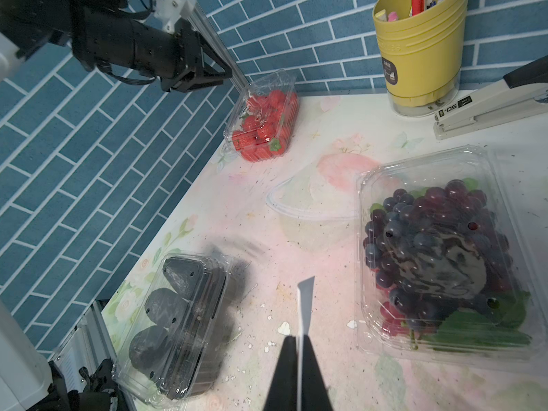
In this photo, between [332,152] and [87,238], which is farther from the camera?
[87,238]

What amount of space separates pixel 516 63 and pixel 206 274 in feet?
1.846

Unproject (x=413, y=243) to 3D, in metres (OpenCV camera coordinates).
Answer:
(0.143, 0.036, 0.224)

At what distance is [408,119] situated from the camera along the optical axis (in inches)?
15.86

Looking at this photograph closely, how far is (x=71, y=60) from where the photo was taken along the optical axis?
52.6cm

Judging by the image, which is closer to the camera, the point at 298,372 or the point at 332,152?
the point at 298,372

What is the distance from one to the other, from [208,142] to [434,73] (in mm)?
625

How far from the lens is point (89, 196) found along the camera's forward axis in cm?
59.8

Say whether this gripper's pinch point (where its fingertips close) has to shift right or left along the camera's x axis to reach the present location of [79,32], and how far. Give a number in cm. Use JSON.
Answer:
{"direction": "left", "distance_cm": 21.7}

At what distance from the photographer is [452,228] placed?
210mm

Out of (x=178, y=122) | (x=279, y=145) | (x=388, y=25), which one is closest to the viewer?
(x=388, y=25)

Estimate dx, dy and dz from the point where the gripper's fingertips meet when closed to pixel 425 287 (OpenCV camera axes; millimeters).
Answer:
(134, 18, 111)

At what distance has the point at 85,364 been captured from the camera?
0.539m

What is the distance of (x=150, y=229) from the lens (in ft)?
2.330

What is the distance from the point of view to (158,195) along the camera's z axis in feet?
2.312

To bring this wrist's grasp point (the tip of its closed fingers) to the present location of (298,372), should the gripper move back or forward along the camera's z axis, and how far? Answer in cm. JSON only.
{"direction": "back", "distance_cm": 2.1}

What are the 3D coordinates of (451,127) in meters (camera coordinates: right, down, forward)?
(0.272, -0.111, 0.336)

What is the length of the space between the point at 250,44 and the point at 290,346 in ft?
2.308

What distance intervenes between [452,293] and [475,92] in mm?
282

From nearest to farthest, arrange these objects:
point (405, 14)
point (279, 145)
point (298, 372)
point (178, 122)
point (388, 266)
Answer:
1. point (298, 372)
2. point (388, 266)
3. point (405, 14)
4. point (279, 145)
5. point (178, 122)

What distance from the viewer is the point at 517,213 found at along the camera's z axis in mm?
254

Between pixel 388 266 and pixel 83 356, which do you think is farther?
pixel 83 356

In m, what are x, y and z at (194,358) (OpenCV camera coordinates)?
(-0.109, 0.198, 0.322)

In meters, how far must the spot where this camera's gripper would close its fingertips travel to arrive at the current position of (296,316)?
0.262

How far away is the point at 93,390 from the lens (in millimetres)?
456

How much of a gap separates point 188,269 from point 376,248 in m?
0.284

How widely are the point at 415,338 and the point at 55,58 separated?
75.4 cm
